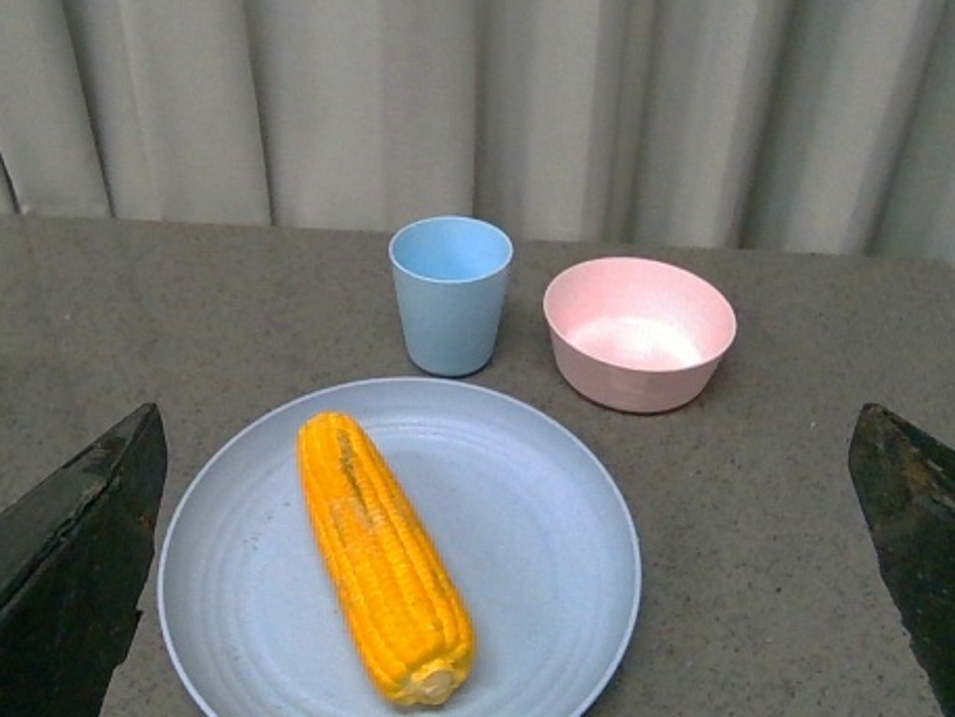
The off-center distance of the corn from the gripper centerline is 1.5 centimeters to the left.
Pointing the TCP at the corn means moving it in the image down.
In the pointing direction, the distance still to close between the jaws and the corn is 13.9 centimeters.
